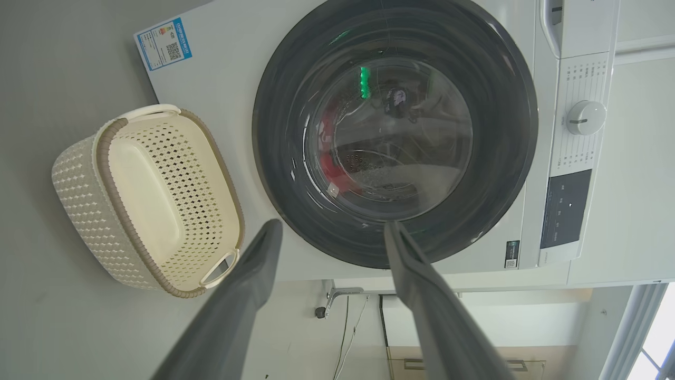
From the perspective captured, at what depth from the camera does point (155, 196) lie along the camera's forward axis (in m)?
0.512

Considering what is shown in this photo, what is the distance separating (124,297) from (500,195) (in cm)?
66.4

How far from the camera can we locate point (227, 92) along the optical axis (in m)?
0.466

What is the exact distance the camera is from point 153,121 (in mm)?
405

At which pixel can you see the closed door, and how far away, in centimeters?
(501,131), 41.1 centimeters

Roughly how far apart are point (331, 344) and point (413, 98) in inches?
57.12

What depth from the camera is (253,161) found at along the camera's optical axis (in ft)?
1.682

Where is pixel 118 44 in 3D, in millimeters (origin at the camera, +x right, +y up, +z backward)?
(-425, 309, -481)

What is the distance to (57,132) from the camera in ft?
1.207

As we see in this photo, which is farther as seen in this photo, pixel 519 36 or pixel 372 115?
pixel 372 115

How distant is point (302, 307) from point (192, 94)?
994 millimetres

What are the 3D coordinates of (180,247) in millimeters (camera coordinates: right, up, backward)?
(-329, -93, -538)

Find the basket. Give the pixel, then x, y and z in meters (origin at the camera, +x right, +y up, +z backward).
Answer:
[79,179], at (-0.305, 0.028, -0.295)

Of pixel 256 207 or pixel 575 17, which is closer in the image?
pixel 575 17

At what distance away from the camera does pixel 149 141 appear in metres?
0.454

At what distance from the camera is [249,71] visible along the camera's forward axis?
0.448m

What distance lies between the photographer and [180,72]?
461 millimetres

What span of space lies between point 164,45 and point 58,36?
0.153 metres

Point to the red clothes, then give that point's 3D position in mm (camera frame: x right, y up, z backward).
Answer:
[332,169], at (-10, 72, -554)

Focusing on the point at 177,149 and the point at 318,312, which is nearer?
the point at 177,149
